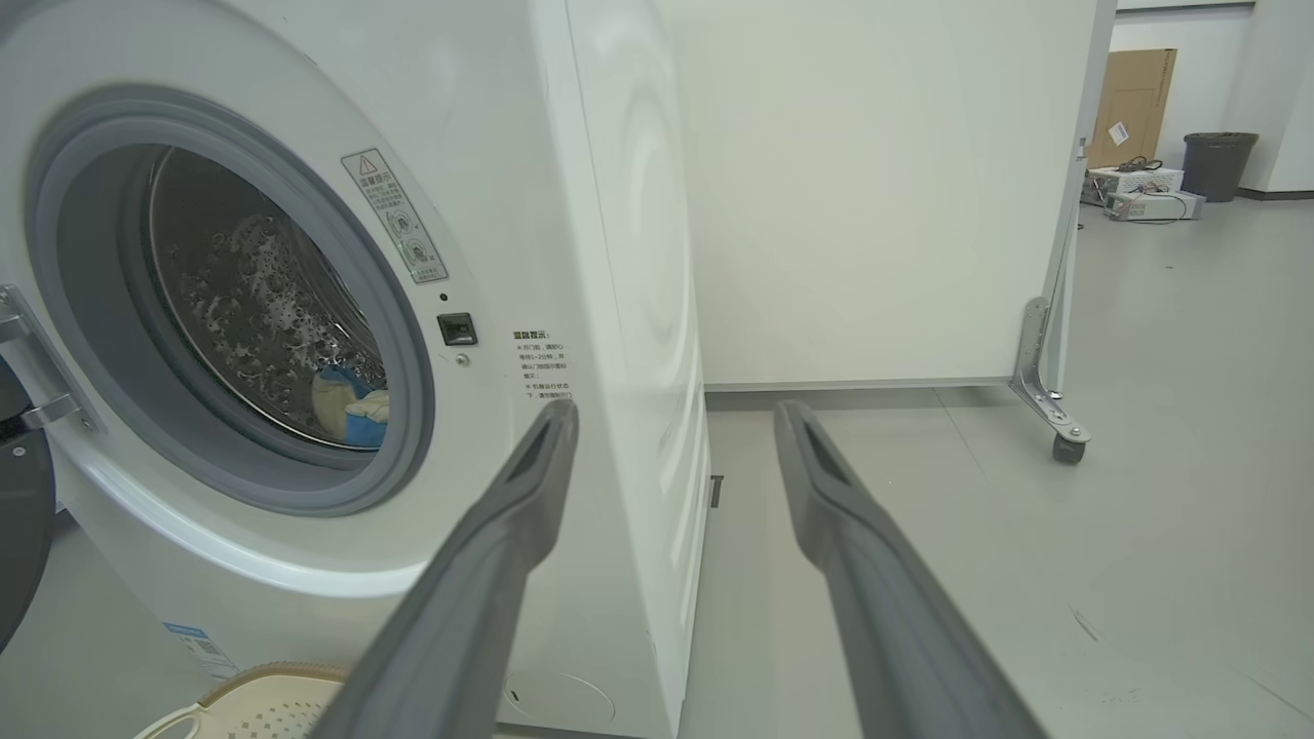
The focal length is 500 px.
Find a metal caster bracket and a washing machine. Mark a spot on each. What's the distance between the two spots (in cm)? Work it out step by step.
Metal caster bracket: pixel (1042, 401), depth ≈ 89.3 cm
Washing machine: pixel (344, 193), depth ≈ 28.2 cm
Offset in the image plane ≈ 89.5 cm
Depth offset = 89.3 − 28.2 = 61.1 cm
Straight-line distance = √(offset in the image plane² + depth offset²) = √(89.5² + 61.1²) = 108.4 cm
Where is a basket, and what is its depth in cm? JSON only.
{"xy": [267, 704], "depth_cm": 49.4}
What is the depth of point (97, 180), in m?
0.325
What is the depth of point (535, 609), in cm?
42.0
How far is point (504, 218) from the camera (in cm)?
25.8
